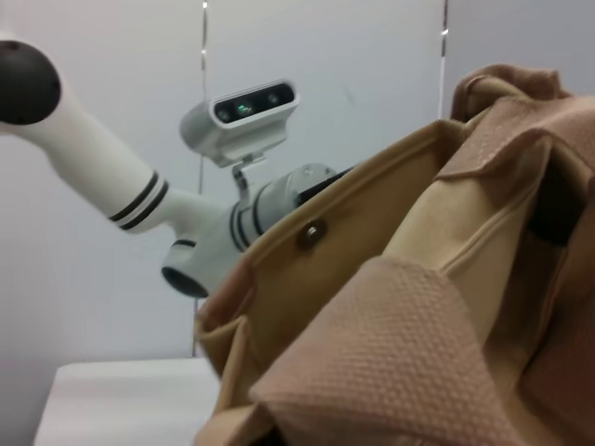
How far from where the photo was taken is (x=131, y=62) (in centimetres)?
81.6

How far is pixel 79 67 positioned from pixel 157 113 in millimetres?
120

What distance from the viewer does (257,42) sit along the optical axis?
2.851 feet

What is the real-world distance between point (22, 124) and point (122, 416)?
37.7 cm

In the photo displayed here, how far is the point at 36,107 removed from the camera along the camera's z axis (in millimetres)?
413

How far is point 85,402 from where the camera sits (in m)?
0.682

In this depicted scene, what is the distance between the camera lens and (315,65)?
35.55 inches

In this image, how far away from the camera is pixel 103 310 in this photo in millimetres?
826

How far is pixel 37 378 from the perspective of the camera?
2.653 ft

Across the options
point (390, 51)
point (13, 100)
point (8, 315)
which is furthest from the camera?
point (390, 51)

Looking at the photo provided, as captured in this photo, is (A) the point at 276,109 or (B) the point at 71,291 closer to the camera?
(A) the point at 276,109

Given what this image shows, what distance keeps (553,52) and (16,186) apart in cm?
76.0

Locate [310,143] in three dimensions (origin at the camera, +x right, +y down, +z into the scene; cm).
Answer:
(1.0, -13.2, 91.4)

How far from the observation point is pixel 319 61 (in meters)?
0.904

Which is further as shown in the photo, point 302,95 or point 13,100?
point 302,95

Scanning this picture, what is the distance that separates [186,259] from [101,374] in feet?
1.245

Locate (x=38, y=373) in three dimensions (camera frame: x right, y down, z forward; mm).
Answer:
(-377, 213, 809)

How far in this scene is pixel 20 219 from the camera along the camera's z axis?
30.60 inches

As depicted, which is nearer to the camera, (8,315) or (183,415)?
(183,415)

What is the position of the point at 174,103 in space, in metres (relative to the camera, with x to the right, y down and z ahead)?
(-0.192, -0.180, 0.841)

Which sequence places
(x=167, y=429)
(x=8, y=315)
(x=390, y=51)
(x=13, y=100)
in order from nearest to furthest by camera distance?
(x=13, y=100), (x=167, y=429), (x=8, y=315), (x=390, y=51)

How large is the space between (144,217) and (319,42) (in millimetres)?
534

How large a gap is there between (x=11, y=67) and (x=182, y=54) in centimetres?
46.7
